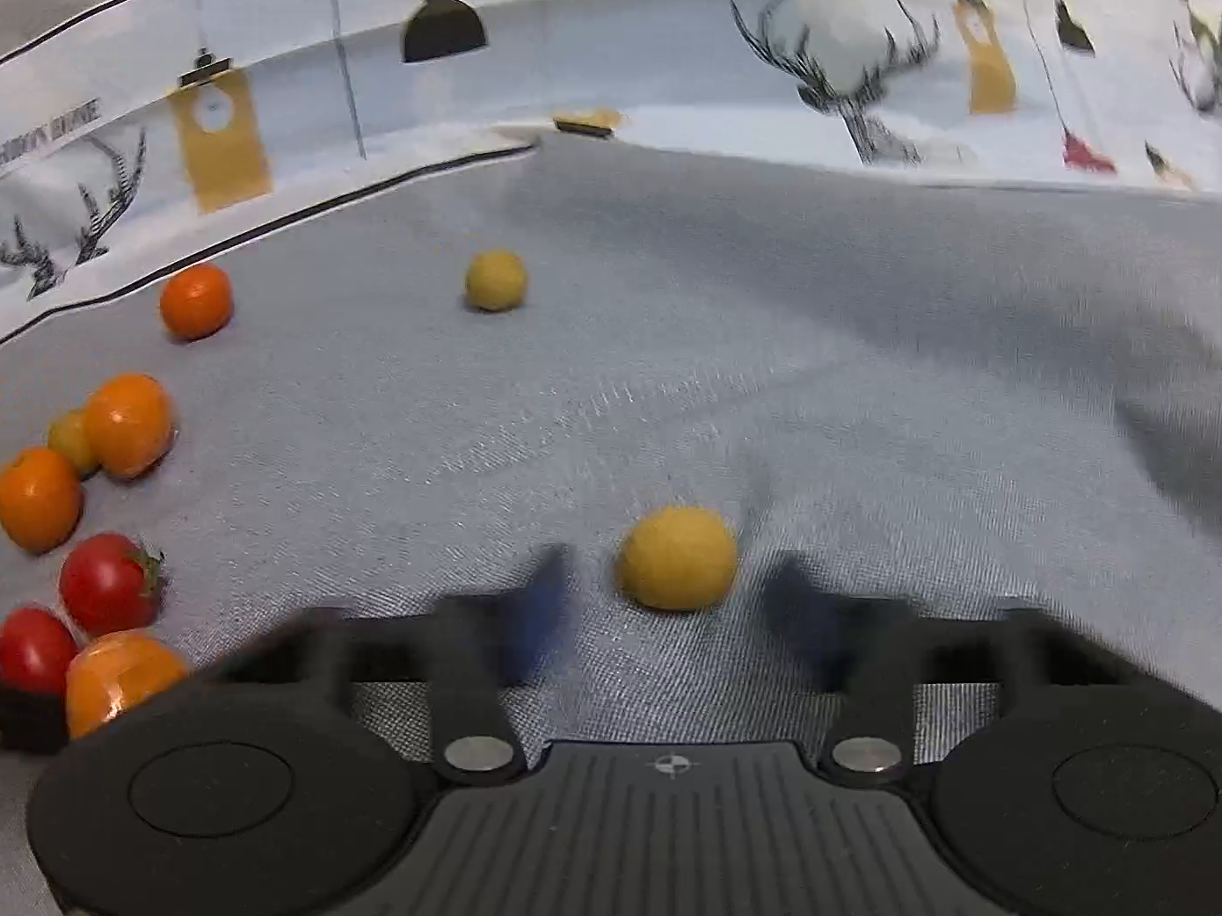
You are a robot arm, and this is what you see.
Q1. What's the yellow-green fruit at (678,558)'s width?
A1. about 2.9 cm

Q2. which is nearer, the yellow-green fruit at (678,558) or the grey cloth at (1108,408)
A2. the yellow-green fruit

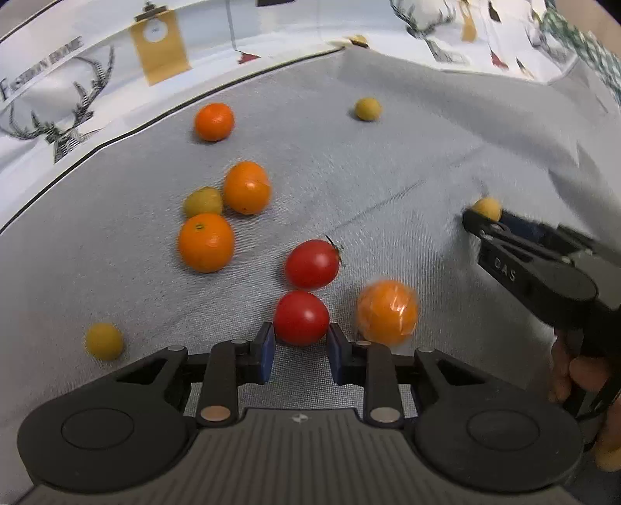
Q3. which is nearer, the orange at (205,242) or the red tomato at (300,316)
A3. the red tomato

